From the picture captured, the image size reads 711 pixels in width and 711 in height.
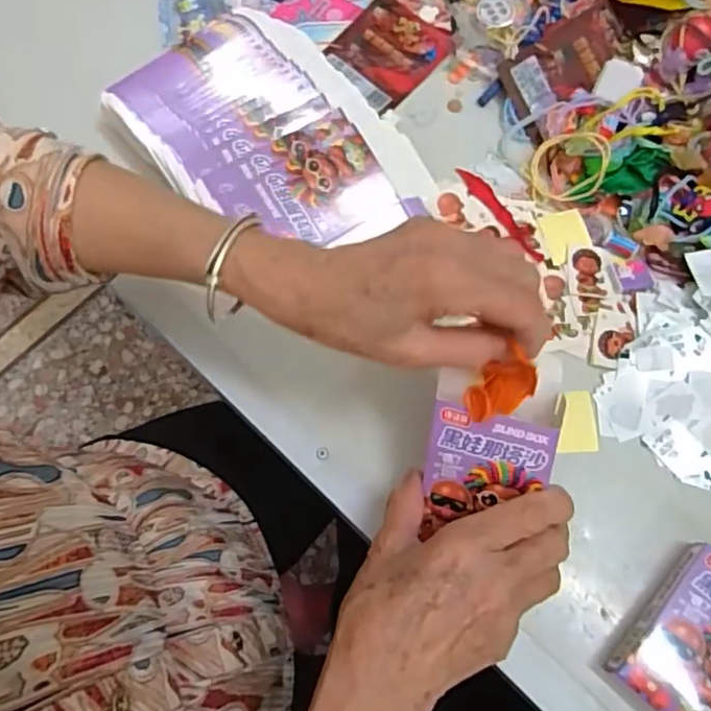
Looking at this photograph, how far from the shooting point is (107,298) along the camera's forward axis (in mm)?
1156

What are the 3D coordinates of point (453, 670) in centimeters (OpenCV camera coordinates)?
(4.5, 14.2, 27.3)

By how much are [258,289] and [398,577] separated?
14.9 centimetres

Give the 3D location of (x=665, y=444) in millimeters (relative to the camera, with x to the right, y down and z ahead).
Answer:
(194, 56, 378)

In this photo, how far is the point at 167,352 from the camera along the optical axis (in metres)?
1.104

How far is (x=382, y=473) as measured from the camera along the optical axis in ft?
1.252

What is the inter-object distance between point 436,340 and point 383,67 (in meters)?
0.307

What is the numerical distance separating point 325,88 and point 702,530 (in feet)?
1.267

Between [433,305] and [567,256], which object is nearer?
[433,305]

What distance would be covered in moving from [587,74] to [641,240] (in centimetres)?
13.3

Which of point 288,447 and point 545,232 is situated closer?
point 288,447

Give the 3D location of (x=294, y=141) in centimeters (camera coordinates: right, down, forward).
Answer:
(-4.2, -15.2, 43.5)

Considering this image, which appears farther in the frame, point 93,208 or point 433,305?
point 93,208

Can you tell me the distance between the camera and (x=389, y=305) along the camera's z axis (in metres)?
0.268

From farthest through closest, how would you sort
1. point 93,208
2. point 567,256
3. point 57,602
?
point 567,256
point 93,208
point 57,602

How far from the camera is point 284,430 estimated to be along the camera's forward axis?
0.397m

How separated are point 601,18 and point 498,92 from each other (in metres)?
0.084

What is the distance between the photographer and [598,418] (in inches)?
15.32

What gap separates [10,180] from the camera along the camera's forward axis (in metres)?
0.306

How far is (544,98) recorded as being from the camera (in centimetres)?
45.9

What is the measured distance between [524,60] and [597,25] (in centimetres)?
5.4

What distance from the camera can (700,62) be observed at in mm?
416

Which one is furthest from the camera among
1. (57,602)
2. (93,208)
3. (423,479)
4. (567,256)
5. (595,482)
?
(567,256)
